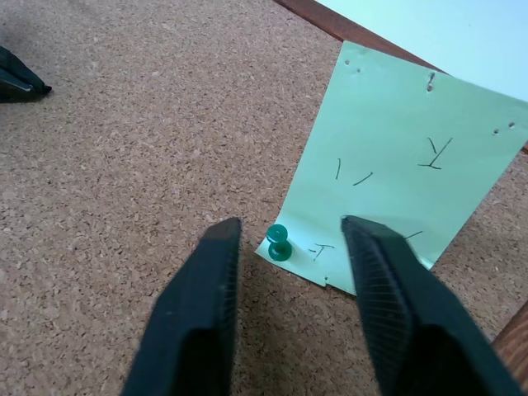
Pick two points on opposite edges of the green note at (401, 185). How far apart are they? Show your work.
True size ≈ 5.1 cm
Opposite edges: (306, 145), (471, 214)
Size in the image = √((471 − 306)² + (214 − 145)²) = 179 px
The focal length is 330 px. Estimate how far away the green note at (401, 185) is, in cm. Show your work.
Depth = focal length × true size ÷ size in the image = 330 × 5.1 ÷ 179 = 9.4 cm
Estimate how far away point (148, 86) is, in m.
0.166
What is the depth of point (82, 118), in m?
0.153
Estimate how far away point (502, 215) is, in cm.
12.4
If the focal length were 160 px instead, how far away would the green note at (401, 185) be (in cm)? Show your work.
Depth = focal length × true size ÷ size in the image = 160 × 5.1 ÷ 179 = 4.6 cm
